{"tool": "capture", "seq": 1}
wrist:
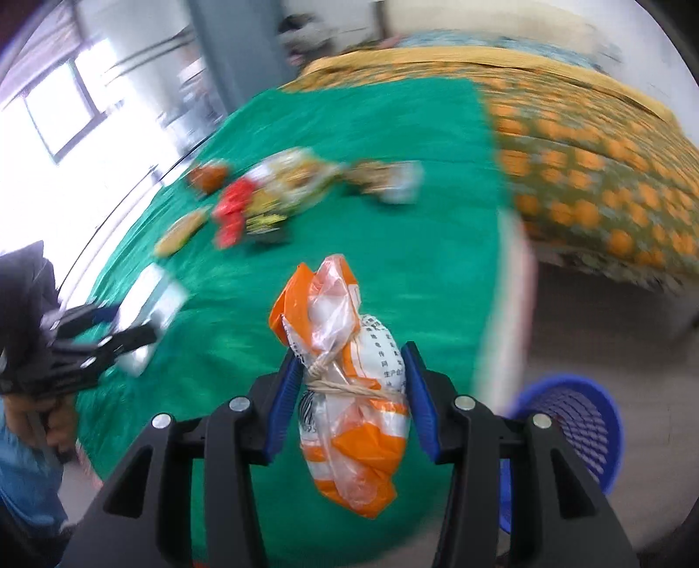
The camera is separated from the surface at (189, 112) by 193.5 cm.
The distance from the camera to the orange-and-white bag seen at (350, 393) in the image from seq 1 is 9.1 cm.
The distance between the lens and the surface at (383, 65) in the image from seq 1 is 74.5 cm.
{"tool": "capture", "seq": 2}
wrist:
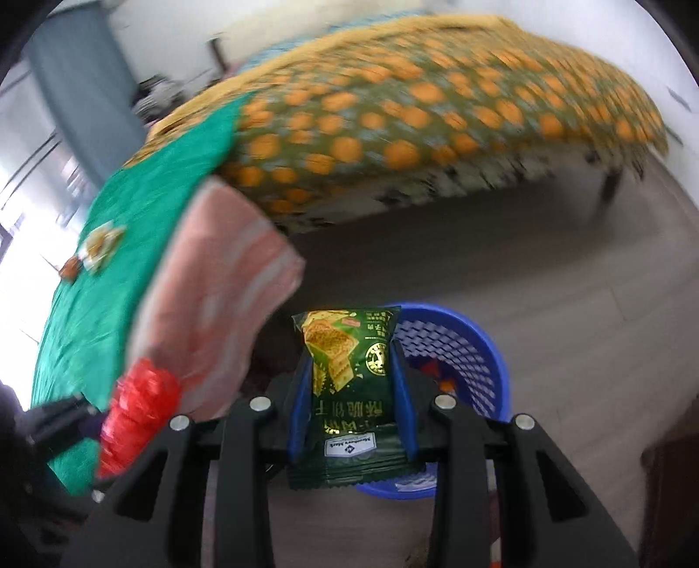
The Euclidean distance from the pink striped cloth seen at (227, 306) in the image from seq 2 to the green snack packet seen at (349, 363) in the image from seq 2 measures 24.5 cm.
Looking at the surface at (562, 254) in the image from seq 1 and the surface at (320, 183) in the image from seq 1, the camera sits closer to the surface at (320, 183) in the image from seq 1.
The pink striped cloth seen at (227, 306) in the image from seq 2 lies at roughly 30.0 cm from the camera.
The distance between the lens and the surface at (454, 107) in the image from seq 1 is 37.1 cm.
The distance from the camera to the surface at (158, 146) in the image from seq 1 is 212.2 cm.
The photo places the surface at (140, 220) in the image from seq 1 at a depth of 42.7 cm.
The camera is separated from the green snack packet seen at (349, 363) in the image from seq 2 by 10.4 cm.
